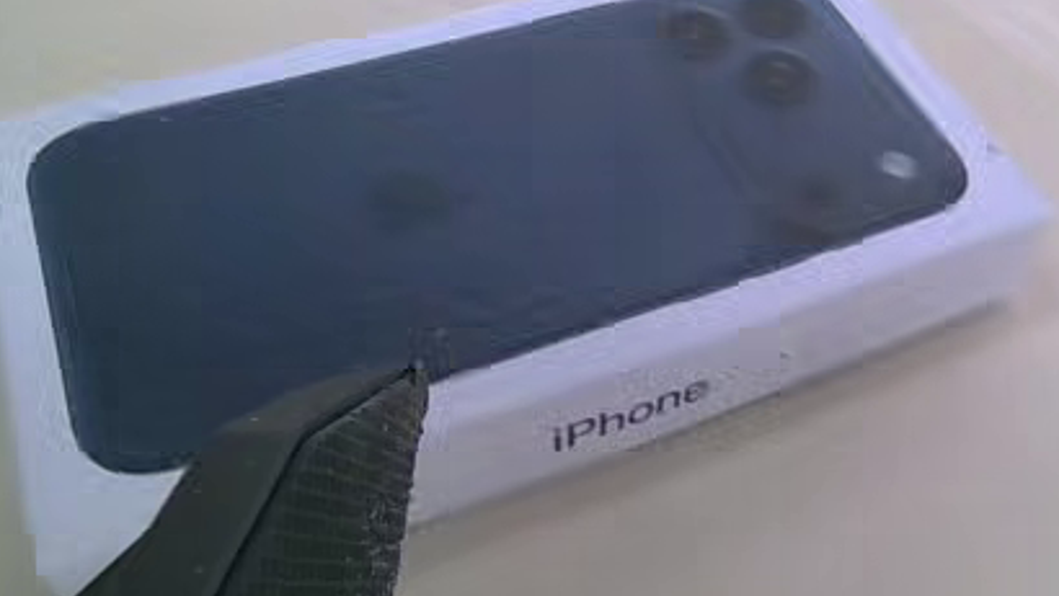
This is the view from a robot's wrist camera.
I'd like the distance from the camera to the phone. 177 mm
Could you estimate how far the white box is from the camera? 159 mm
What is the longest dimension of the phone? 160 mm
